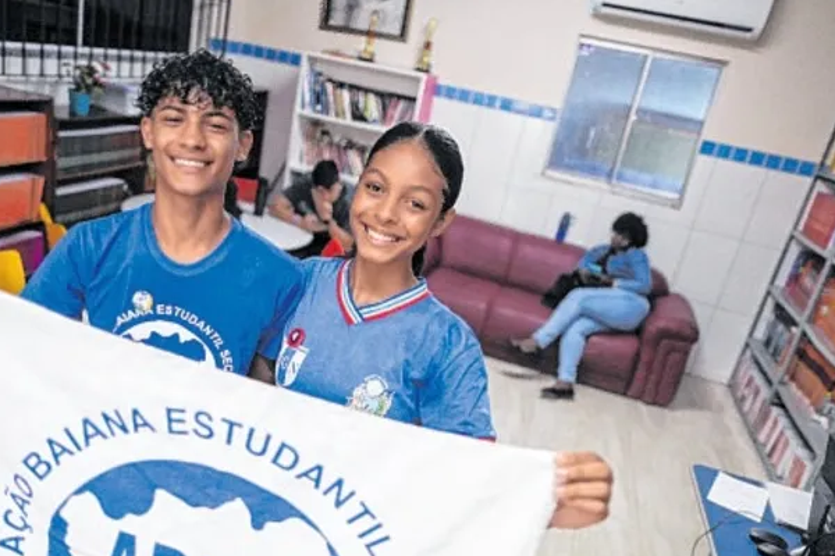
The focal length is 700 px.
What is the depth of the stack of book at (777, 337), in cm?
477.0
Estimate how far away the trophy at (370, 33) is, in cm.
524.8
